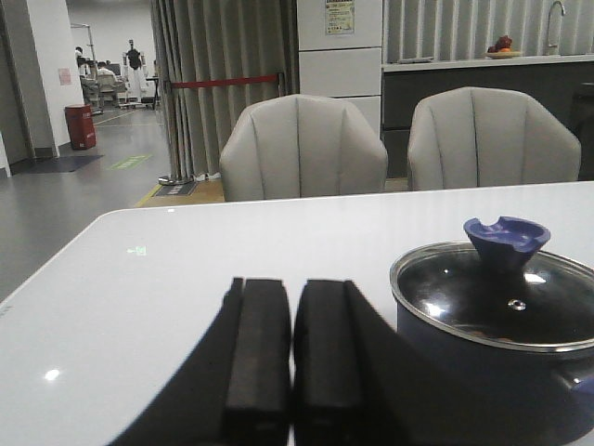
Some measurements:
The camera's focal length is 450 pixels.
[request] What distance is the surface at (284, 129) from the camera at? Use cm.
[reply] Depth: 132.1 cm.
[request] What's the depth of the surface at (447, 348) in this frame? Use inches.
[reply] Maybe 12.6 in.
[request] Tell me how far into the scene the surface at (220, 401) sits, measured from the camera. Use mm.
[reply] The depth is 72 mm.
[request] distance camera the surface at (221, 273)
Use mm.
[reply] It's roughly 602 mm from the lens.
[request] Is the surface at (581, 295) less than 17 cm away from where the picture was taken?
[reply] No
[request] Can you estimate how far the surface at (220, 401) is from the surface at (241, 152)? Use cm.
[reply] That's roughly 118.7 cm.
